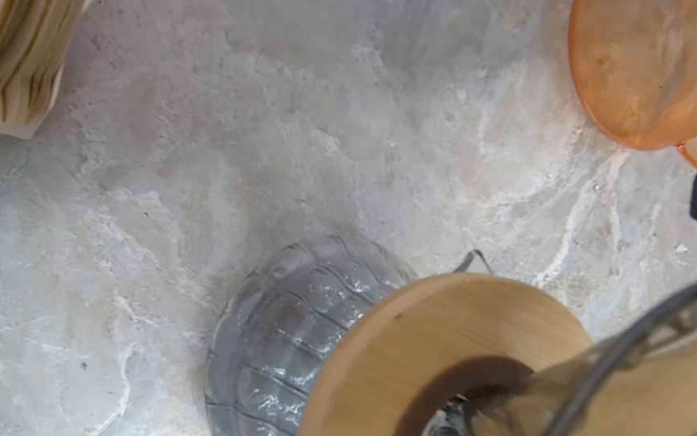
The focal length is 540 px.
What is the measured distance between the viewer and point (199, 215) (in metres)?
0.224

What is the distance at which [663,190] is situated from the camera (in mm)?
346

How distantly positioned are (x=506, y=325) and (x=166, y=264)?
0.135 metres

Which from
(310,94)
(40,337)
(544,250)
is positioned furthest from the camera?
(544,250)

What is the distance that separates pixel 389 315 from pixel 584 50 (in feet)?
0.675

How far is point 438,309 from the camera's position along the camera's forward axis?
5.68 inches

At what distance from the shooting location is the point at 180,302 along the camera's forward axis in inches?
8.68

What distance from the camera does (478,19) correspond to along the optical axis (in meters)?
0.286

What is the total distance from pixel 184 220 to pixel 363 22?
11.8cm

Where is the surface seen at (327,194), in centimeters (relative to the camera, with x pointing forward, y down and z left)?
(25.0, -0.9, 1.1)

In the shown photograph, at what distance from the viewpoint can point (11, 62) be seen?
0.507 feet

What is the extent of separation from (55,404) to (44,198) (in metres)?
0.076

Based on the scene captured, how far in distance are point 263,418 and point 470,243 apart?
14.7 cm

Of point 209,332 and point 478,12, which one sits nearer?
point 209,332

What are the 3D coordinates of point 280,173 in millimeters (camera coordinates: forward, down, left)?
(240, -18, 31)

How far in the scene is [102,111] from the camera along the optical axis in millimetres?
207

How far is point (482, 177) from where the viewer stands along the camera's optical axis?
28.9 cm

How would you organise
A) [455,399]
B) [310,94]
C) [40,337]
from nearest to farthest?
[455,399]
[40,337]
[310,94]

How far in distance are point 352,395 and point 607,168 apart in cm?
24.7

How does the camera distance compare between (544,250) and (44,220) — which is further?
(544,250)

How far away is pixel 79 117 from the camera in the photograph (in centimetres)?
20.3

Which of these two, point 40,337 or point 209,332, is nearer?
point 40,337

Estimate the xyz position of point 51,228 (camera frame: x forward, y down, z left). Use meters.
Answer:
(0.198, 0.004, 0.116)
